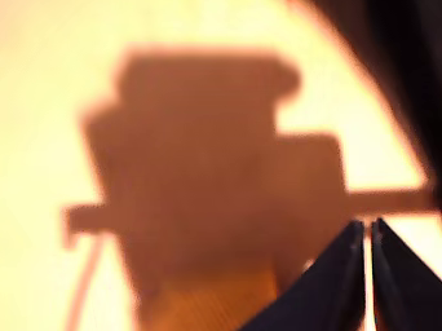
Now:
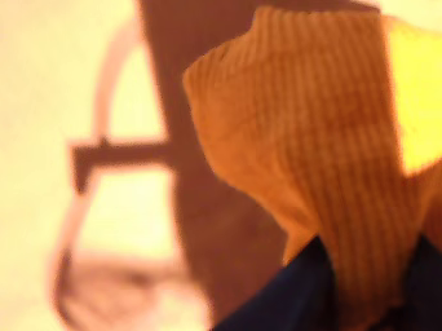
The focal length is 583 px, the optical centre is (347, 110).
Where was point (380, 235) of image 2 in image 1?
moved
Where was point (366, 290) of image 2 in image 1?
moved
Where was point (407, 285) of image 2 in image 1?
on the gripper
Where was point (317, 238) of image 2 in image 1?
on the gripper
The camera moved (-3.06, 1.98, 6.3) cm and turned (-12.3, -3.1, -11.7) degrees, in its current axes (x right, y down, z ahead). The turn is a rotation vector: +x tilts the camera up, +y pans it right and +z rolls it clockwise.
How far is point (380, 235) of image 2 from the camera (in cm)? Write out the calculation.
Same point in image 1: it moved, so can't triangulate
Depth by eye: about 10.7 cm
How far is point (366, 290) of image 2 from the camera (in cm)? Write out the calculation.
Same point in image 1: it moved, so can't triangulate
Depth by eye: about 10.3 cm
